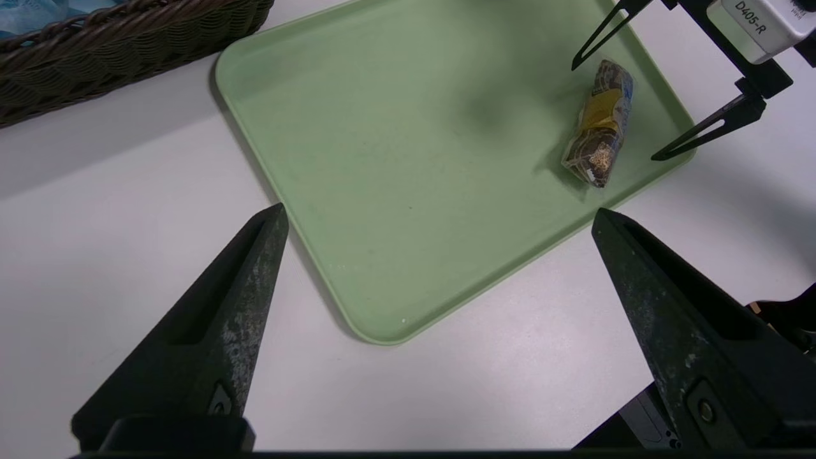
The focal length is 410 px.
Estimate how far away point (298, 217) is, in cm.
31.4
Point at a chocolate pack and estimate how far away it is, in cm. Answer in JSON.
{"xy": [600, 123], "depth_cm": 34.6}
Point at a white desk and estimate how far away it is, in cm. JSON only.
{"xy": [127, 166], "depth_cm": 30.2}
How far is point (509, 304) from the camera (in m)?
0.334
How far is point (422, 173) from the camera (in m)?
0.341
